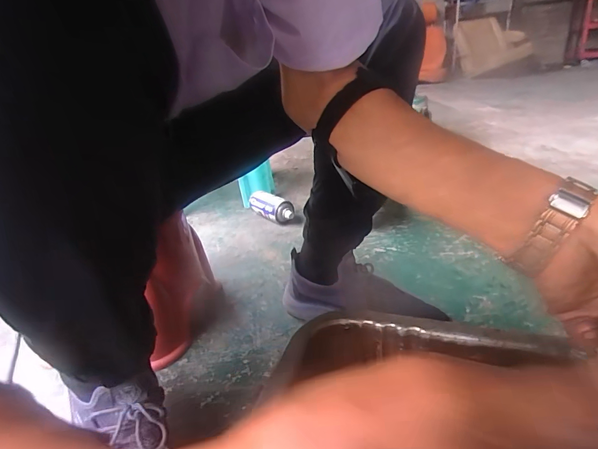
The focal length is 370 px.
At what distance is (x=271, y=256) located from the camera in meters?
0.818

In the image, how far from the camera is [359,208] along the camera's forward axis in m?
0.565

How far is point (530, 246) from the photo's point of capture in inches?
9.37

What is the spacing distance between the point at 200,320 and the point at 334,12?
0.537m

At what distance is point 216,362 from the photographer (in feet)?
1.770

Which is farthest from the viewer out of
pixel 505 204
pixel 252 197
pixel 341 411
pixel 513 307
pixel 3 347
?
pixel 252 197

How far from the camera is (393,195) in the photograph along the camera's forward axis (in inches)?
11.72

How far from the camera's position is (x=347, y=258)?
0.559 meters

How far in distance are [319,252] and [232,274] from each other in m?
0.288

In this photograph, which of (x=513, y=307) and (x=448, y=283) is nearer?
(x=513, y=307)

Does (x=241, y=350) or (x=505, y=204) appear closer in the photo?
(x=505, y=204)

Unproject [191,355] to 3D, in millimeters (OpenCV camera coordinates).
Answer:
(-162, 197, 557)

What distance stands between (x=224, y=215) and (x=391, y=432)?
1.053 meters

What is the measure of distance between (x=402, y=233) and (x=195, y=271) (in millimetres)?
477

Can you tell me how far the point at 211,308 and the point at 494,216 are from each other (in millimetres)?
542

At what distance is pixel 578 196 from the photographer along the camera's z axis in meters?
0.224

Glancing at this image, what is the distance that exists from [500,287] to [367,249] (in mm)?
267

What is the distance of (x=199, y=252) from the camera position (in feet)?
2.197

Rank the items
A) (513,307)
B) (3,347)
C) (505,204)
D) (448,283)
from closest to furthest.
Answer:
(505,204)
(3,347)
(513,307)
(448,283)

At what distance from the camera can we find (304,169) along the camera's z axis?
5.007ft

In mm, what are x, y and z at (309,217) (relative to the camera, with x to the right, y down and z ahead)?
(16, -11, 564)

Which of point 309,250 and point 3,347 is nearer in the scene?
point 3,347

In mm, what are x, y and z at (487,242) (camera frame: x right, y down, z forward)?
(129, 12, 251)
